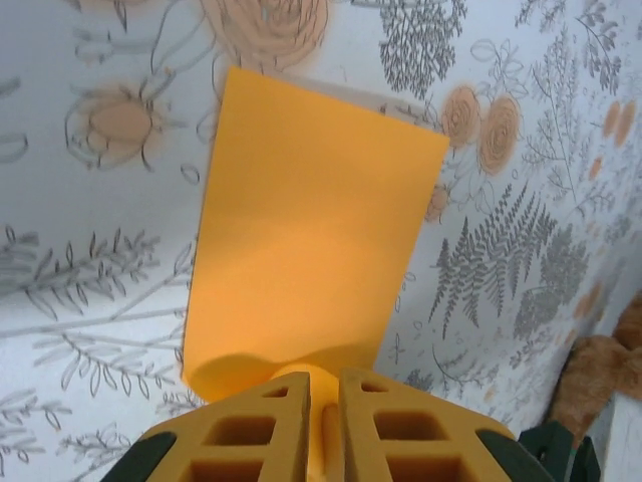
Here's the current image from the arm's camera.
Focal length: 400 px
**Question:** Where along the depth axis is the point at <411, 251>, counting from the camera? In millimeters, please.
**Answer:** 186 millimetres, roughly.

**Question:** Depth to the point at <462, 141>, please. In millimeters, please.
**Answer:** Its depth is about 186 millimetres.

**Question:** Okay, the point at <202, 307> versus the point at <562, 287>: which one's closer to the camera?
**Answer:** Going with the point at <202, 307>.

